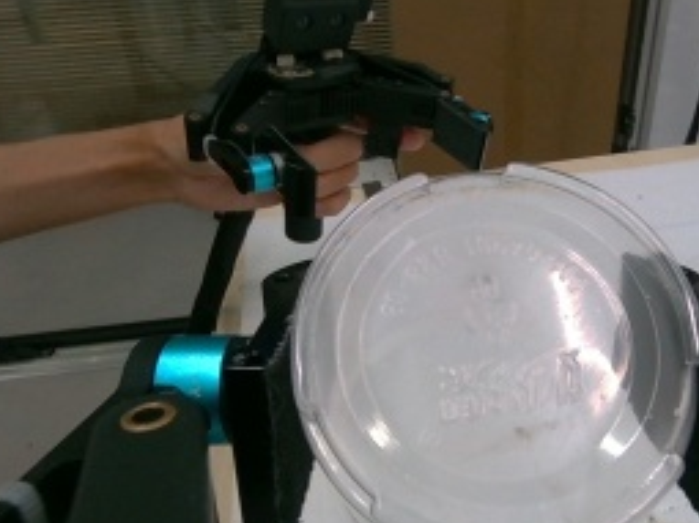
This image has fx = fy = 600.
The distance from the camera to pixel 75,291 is 1.717 meters.
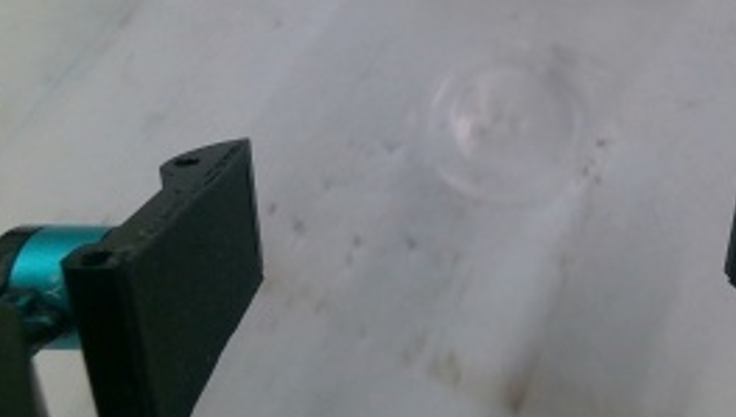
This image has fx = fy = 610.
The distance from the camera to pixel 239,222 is 0.101 meters.
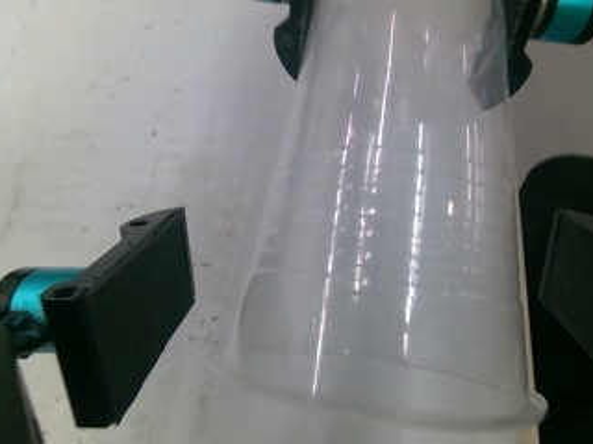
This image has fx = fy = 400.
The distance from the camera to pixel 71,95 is 0.251 meters.
